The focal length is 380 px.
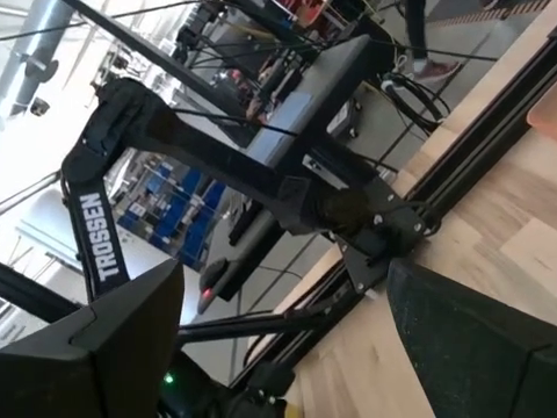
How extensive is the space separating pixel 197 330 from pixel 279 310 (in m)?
0.216

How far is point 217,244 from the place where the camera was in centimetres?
121.7

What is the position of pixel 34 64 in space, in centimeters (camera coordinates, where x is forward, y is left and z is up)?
(251.6, 171.6, 101.4)

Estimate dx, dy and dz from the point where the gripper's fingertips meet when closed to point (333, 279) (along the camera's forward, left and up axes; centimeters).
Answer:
(48.8, -8.2, -9.1)

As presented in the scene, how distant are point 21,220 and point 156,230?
4.499ft

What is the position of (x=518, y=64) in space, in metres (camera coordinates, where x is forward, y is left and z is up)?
(0.549, -0.332, 0.201)

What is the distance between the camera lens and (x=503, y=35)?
7.932 ft

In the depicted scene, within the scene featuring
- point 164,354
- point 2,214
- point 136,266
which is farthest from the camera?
point 136,266

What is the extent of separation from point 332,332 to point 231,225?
2.044ft

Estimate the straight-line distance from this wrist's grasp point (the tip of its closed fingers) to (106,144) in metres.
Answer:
0.348

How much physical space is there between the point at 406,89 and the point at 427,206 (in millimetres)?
955

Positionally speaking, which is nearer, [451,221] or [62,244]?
[451,221]

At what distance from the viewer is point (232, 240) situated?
1059 mm

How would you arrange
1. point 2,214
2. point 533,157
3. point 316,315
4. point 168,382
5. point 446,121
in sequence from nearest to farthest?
point 168,382
point 533,157
point 316,315
point 446,121
point 2,214

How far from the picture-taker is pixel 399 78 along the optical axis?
1.316m

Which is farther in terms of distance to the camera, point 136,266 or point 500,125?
point 136,266

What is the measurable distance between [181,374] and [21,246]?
13.598 ft

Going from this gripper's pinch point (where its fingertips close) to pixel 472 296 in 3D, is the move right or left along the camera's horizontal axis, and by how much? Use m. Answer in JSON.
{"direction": "right", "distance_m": 0.038}

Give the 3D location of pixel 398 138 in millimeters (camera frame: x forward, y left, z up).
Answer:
(2668, -820, 483)

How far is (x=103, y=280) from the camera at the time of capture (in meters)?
0.377

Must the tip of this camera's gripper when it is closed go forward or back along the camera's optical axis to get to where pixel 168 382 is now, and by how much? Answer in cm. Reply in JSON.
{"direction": "forward", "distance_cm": 27.5}

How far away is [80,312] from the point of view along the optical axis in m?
0.070

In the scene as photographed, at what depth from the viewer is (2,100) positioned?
9.626 feet

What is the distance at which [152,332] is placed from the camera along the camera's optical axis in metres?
0.080

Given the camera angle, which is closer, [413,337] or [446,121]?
[413,337]

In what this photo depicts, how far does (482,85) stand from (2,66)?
3.735 meters

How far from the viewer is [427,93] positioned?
53.73 inches
